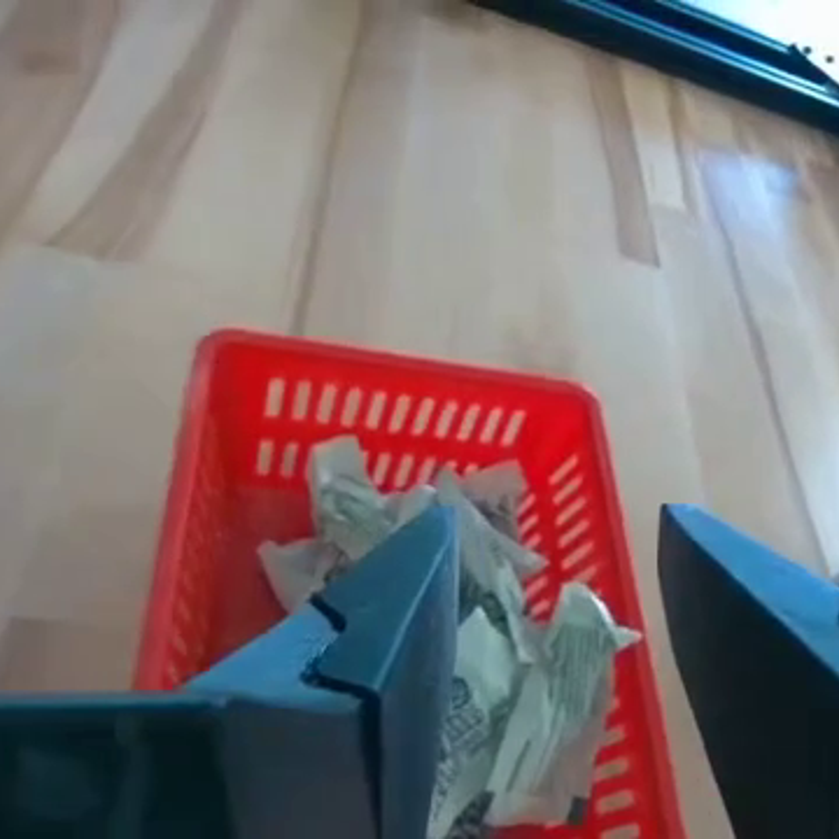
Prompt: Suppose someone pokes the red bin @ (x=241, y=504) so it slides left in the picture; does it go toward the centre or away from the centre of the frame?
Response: Away from the centre.

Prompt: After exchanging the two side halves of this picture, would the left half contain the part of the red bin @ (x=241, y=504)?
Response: No.

